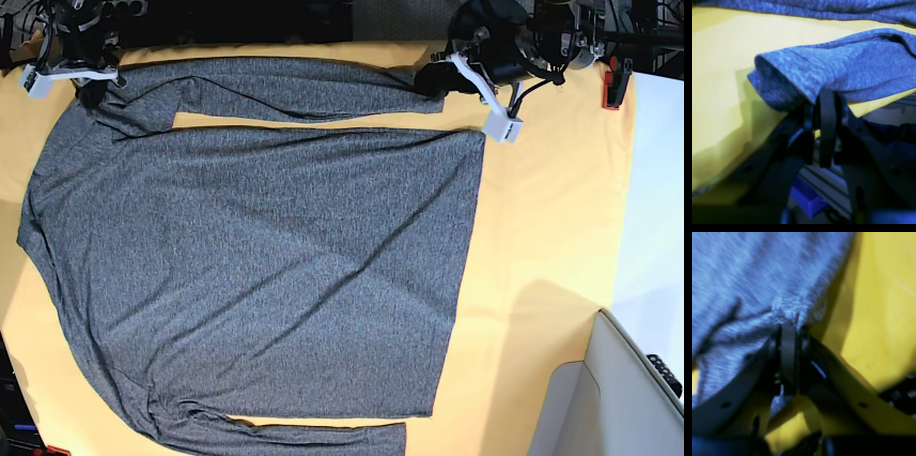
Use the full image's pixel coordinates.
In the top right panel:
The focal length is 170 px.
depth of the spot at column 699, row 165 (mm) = 121
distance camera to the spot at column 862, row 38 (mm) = 176
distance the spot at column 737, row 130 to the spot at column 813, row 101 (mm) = 63
